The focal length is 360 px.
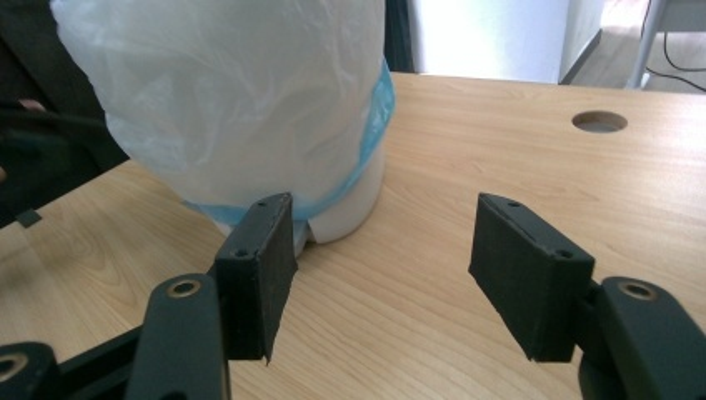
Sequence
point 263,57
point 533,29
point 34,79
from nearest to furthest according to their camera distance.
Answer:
point 263,57 < point 34,79 < point 533,29

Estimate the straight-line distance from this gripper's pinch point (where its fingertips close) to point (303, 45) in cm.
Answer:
11.8

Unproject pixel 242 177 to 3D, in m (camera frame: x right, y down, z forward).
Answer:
(-0.074, -0.015, 0.242)

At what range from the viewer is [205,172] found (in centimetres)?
22.7

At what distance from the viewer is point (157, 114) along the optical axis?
196 mm

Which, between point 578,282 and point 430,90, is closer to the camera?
point 578,282

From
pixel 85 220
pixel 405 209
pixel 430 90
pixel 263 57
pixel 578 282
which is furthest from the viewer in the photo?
pixel 430 90

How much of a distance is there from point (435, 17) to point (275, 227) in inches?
75.96

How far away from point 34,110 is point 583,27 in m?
2.063

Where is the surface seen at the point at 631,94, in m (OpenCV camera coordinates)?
(0.320, -0.121, 0.411)

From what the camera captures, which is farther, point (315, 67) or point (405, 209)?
point (405, 209)

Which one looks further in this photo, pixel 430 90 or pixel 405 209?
pixel 430 90

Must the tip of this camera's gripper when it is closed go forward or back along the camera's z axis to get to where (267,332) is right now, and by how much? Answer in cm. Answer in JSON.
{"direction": "back", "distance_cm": 3.5}

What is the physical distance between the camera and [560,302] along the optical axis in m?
0.072

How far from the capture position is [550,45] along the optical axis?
60.10 inches

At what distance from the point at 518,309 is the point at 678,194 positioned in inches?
11.74

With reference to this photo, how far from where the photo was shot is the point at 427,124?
1.481 feet

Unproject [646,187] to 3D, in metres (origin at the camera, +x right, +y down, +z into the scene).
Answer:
(0.242, -0.010, 0.295)

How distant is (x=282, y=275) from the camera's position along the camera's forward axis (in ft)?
0.299

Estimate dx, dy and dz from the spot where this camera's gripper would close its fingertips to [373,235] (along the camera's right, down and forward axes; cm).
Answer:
(1.0, 2.5, 20.3)

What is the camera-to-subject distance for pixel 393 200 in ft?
1.137

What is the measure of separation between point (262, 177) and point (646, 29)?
5.892 feet

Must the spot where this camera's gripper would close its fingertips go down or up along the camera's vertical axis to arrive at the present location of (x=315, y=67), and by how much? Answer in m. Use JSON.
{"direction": "up", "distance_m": 0.078}

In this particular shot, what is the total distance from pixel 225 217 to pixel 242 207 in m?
0.029

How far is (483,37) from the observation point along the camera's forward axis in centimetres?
166.4

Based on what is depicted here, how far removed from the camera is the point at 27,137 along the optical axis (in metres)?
0.329

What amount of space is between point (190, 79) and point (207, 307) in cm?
15.9
